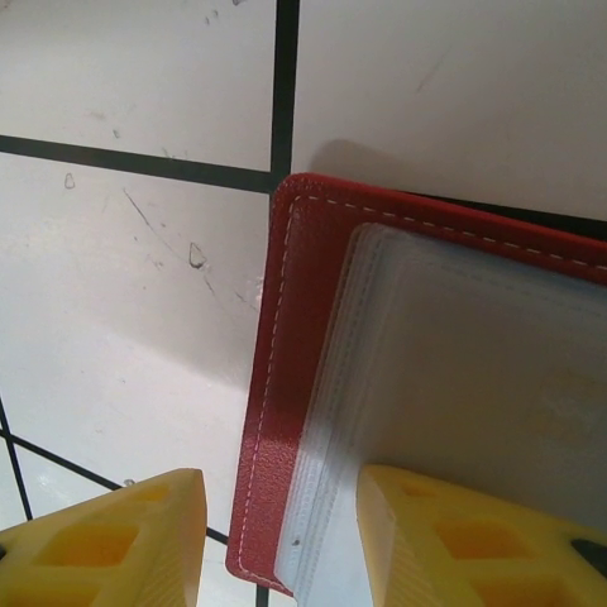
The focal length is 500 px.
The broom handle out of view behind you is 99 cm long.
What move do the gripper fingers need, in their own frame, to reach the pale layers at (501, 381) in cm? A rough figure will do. right: 3 / up: 3 / back: 1
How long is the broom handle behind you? 99 cm
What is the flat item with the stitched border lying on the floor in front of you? It looks like a red leather-like card holder or wallet with clear plastic sleeves.
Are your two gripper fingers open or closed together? Open, with a gap between them
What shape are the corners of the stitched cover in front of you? Rounded
